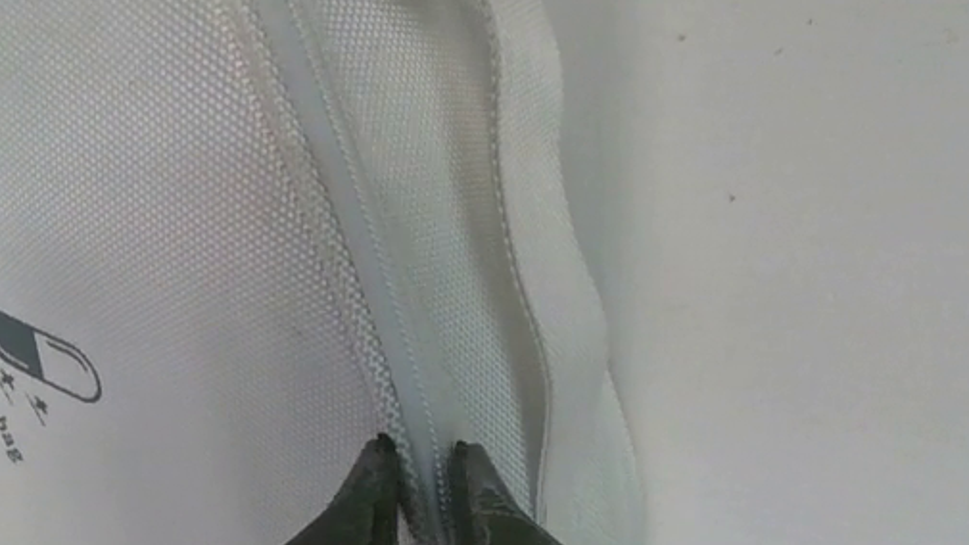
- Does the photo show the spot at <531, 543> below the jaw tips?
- Yes.
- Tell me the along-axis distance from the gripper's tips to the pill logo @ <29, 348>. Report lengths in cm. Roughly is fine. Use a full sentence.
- Projected onto the approach axis, the distance from the fingertips to the pill logo @ <29, 348> comes to 6 centimetres.
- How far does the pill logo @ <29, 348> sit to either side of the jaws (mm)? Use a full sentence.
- I need to move sideways to line up with the pill logo @ <29, 348>, and the move is 105 millimetres to the left.
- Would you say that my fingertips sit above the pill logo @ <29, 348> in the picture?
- No.
